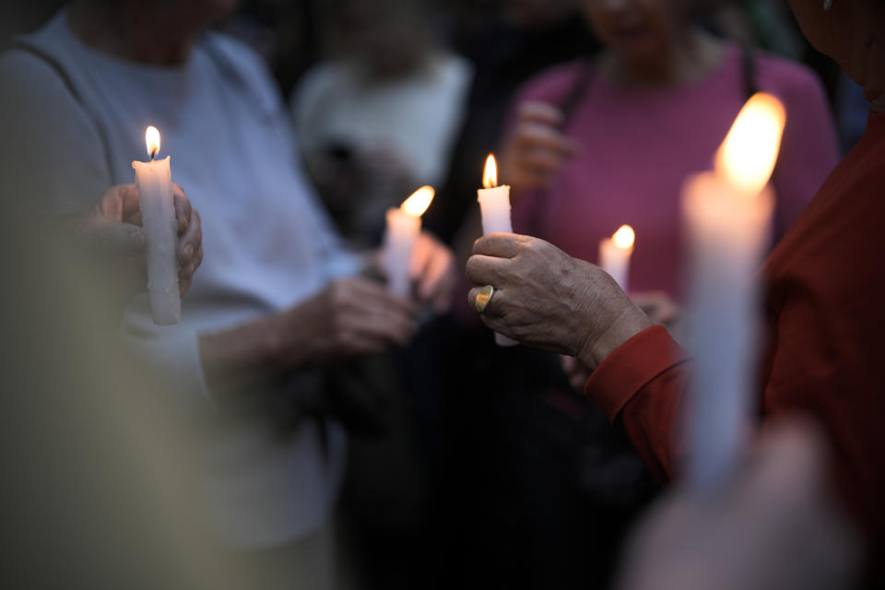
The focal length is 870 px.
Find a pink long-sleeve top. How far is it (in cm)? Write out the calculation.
Pixel: (666, 156)
Endpoints: (513, 206), (826, 109)
Size in the image = √((826 - 513)² + (206 - 109)²) = 328 px
Real size ≈ 43.0 cm
Depth = focal length × real size / size in the image = 870 × 43.0 / 328 = 114.1 cm
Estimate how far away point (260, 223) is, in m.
1.102
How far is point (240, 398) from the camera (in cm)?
105.6
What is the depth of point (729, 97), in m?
1.118
